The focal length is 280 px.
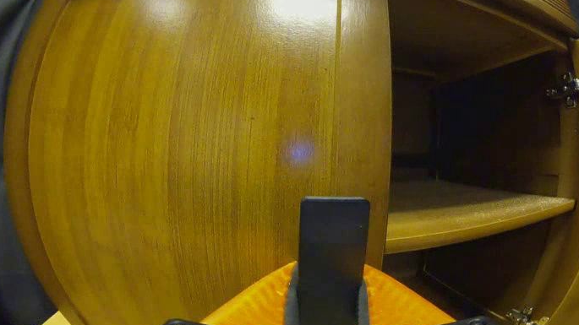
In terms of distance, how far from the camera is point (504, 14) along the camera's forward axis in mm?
156

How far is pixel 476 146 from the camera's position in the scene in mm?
358

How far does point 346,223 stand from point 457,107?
0.417 meters

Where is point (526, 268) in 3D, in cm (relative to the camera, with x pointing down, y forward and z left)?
(18.2, 23.4, -30.7)

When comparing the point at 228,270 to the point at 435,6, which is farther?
the point at 435,6

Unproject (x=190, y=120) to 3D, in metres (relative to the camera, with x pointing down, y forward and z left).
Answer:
(-0.024, 0.138, 0.054)

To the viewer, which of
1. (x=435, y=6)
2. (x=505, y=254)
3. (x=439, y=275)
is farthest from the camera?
(x=439, y=275)

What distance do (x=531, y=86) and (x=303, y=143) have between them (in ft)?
1.059

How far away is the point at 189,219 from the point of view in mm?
141

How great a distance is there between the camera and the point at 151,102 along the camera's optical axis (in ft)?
0.441

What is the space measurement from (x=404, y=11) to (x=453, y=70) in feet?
0.804

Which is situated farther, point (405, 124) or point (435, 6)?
point (405, 124)

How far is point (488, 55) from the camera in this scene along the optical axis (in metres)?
0.264

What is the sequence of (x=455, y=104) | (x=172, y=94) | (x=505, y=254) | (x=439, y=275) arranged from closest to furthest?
1. (x=172, y=94)
2. (x=505, y=254)
3. (x=455, y=104)
4. (x=439, y=275)

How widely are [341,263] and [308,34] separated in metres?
0.138

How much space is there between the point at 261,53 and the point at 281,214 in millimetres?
101

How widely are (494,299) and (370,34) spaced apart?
462 millimetres

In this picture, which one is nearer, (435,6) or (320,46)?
(320,46)

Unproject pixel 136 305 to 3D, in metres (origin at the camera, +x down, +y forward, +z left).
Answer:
(0.116, 0.142, 0.110)

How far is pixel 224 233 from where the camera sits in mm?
143

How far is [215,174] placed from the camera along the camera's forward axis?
14.1cm

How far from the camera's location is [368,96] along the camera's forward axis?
0.469ft

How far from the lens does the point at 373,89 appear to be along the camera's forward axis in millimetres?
143
